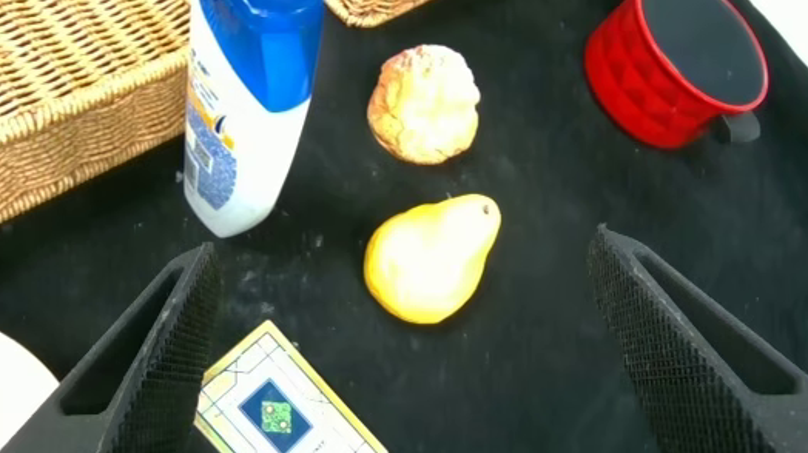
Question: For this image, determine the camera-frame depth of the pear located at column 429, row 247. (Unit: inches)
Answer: 10.6

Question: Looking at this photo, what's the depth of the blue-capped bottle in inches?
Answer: 6.0

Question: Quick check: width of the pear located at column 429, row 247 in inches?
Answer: 2.5

